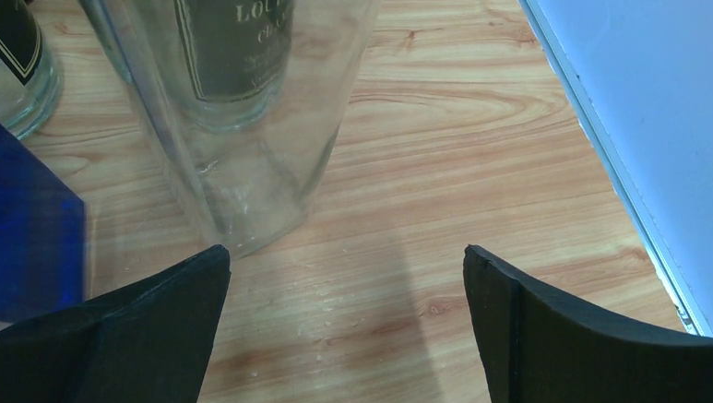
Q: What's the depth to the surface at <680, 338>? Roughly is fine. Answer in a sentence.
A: That's 0.07 m.
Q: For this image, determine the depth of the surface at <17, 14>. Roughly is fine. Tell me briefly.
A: Depth: 0.16 m.
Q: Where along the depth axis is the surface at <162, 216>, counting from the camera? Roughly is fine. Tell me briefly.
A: Roughly 0.18 m.
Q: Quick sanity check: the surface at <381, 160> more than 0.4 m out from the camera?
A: no
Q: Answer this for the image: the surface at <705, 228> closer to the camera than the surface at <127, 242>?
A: no
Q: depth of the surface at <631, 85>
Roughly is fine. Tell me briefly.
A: Roughly 0.31 m.
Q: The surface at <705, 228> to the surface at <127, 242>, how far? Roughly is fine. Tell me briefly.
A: 0.36 m or so.
